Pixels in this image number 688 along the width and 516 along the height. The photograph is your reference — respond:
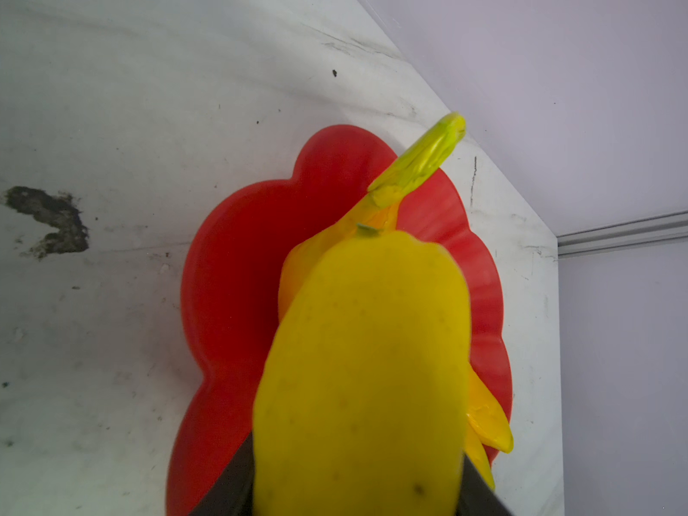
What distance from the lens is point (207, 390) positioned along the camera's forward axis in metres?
0.109

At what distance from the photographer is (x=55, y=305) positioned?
124mm

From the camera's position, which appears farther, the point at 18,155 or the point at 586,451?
the point at 586,451

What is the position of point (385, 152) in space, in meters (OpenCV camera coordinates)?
(0.027, -0.064, 0.187)

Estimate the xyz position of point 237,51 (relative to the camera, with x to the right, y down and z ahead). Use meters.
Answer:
(-0.069, -0.126, 0.189)

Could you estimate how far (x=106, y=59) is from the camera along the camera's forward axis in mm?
147

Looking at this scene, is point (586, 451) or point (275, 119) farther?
point (586, 451)

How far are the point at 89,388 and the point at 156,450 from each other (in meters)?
0.040

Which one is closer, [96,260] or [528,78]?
[96,260]

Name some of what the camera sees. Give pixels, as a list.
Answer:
- yellow mango (362,357)

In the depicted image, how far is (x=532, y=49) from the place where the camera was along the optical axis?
29.1cm

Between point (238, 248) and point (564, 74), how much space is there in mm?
382

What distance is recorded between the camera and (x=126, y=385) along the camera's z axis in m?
0.134

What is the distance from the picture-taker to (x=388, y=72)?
0.282 meters

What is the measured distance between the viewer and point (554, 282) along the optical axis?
472 mm

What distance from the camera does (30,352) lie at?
11.8 centimetres

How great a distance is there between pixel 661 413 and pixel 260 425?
58.9cm

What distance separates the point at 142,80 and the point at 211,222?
0.326ft
